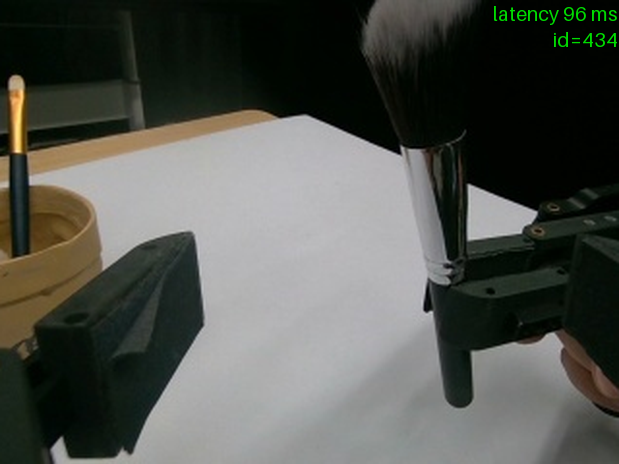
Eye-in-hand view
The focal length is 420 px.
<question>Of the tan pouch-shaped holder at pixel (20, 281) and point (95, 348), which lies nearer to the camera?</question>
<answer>Point (95, 348).</answer>
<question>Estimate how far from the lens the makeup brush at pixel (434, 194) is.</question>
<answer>About 4.1 inches.</answer>
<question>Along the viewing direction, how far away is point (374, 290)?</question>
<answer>About 12.0 inches.</answer>
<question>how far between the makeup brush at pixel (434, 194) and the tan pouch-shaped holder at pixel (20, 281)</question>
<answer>About 6.9 inches.</answer>
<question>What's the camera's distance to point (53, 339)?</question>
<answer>About 2.5 inches.</answer>
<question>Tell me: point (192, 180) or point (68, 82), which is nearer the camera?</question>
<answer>Point (192, 180).</answer>
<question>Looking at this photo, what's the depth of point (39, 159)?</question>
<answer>About 18.2 inches.</answer>
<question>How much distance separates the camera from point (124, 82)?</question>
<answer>About 65.2 inches.</answer>
